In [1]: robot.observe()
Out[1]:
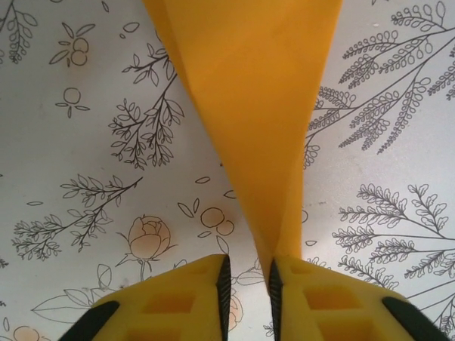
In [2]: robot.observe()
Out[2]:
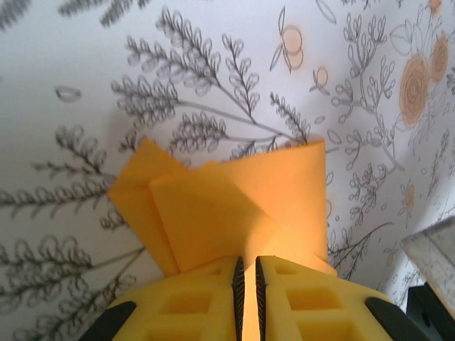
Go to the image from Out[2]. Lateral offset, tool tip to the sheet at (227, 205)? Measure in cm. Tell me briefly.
0.7 centimeters left, more or less.
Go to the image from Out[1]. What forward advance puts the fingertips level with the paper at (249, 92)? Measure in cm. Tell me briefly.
Estimated 2.9 centimeters.
